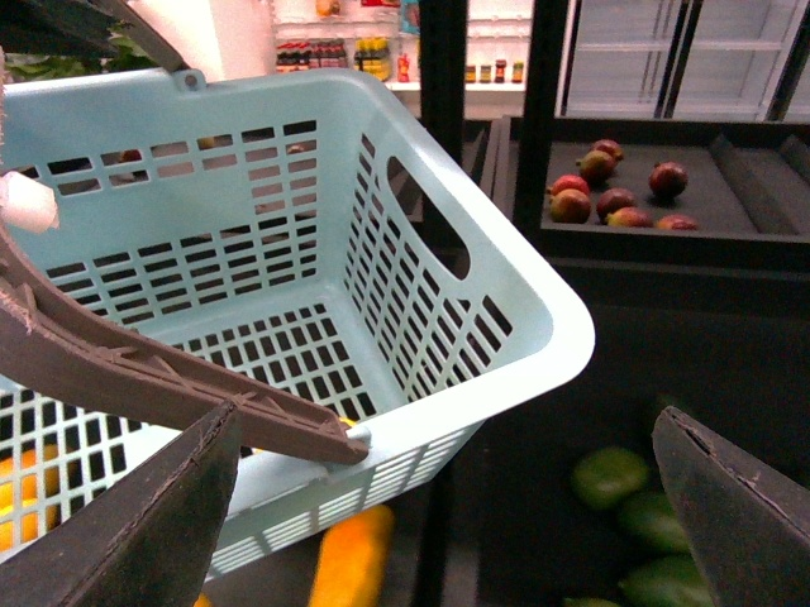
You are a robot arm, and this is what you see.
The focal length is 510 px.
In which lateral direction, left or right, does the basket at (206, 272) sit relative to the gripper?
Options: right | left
left

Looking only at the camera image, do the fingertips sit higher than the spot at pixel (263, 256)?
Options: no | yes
no

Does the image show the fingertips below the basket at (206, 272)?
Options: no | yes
yes

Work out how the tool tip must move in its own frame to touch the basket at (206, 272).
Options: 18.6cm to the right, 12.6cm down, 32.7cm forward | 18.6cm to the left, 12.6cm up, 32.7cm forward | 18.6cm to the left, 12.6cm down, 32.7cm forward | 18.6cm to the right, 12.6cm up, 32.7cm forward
18.6cm to the left, 12.6cm down, 32.7cm forward

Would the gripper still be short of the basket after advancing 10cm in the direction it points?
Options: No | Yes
Yes

